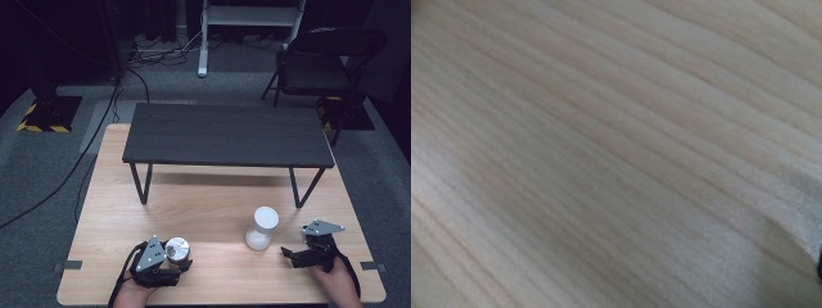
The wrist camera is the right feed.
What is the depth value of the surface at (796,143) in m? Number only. 0.135
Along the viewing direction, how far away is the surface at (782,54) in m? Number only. 0.148
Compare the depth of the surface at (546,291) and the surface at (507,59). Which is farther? surface at (507,59)
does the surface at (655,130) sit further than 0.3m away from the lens No
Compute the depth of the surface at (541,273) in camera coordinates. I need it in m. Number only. 0.110
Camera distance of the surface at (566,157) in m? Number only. 0.124
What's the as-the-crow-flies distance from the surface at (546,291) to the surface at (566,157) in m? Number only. 0.034
